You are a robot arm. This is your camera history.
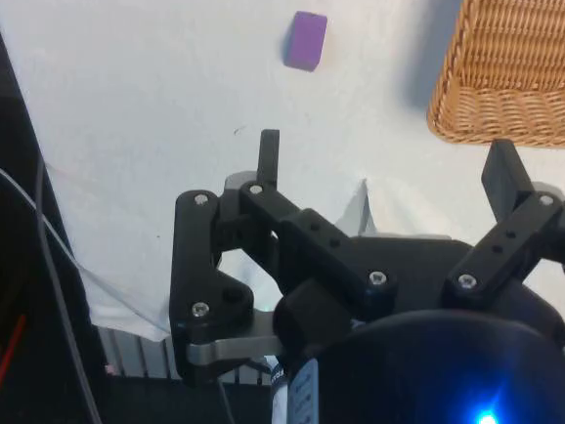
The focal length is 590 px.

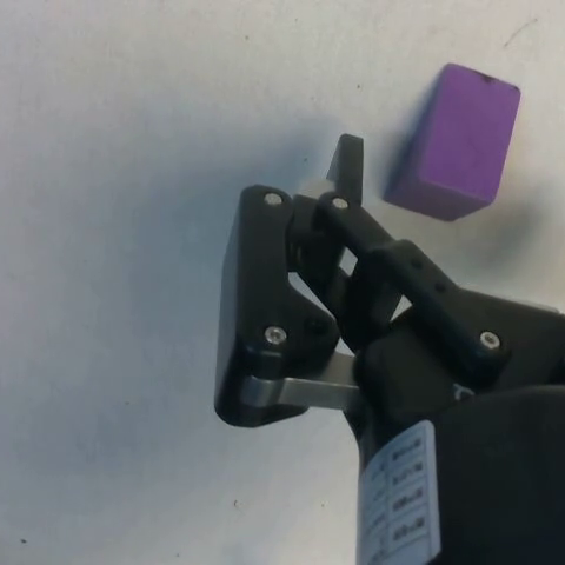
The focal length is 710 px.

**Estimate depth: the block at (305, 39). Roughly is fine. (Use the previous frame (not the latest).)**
Approximately 540 millimetres

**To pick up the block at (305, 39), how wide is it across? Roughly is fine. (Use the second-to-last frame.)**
Approximately 29 millimetres

